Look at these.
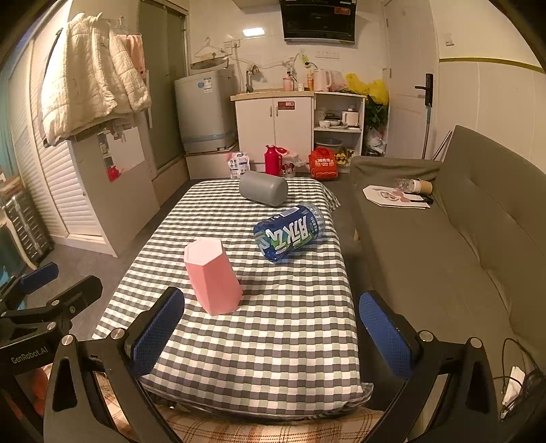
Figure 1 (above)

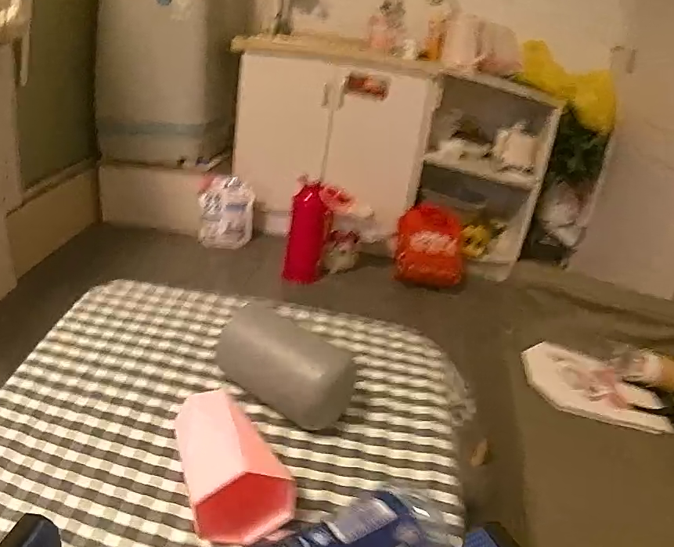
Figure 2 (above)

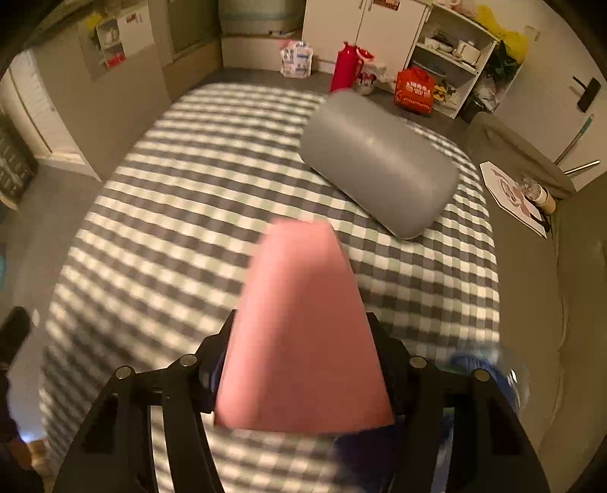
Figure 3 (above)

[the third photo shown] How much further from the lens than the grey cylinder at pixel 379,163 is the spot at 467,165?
Along the viewing axis, the spot at 467,165 lies beyond the grey cylinder at pixel 379,163 by 0.097 metres.

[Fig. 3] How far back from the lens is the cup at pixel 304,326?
Looking through the camera, the cup at pixel 304,326 is about 0.078 metres away.

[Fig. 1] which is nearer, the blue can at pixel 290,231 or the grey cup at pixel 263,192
Looking at the blue can at pixel 290,231 and the grey cup at pixel 263,192, the camera sits closer to the blue can.

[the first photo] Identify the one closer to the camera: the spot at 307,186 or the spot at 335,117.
Looking at the spot at 307,186 and the spot at 335,117, what sits nearer the lens is the spot at 307,186.

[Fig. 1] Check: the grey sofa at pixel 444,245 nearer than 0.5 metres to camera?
no

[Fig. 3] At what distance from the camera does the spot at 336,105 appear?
The z-distance from the camera to the spot at 336,105 is 0.126 metres.

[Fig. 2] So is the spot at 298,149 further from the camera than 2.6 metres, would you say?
no

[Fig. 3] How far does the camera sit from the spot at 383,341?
The depth of the spot at 383,341 is 0.087 metres.

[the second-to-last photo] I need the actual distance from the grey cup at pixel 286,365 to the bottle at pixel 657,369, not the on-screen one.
Taking depth into account, the grey cup at pixel 286,365 and the bottle at pixel 657,369 are 0.925 metres apart.

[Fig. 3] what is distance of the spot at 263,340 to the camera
The spot at 263,340 lies at roughly 0.076 metres from the camera.

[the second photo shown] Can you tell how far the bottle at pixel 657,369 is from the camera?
In camera coordinates, the bottle at pixel 657,369 has a depth of 0.884 metres.

